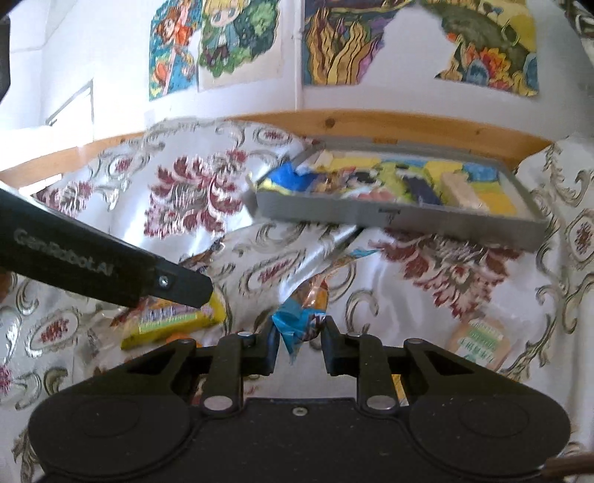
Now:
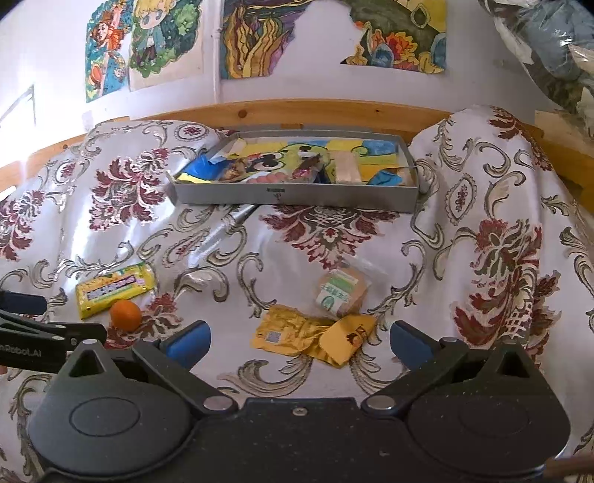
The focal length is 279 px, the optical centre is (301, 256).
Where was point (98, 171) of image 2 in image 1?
[160, 168]
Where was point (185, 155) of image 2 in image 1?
[266, 161]
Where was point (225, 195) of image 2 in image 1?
[322, 211]
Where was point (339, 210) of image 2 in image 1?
[463, 243]
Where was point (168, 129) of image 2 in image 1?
[246, 130]
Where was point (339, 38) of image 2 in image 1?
[432, 50]
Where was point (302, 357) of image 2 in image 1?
hidden
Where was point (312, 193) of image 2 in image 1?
[432, 219]
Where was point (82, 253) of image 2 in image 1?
hidden
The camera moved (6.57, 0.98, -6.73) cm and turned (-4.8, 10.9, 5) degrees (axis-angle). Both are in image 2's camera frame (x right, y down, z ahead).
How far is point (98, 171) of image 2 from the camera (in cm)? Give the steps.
In image 1: (160, 168)
Lens distortion: too large to triangulate
Depth by eye ≈ 38.5 cm
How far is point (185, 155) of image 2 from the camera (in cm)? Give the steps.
In image 1: (266, 161)
Lens distortion: too large to triangulate
Depth by eye ≈ 45.2 cm
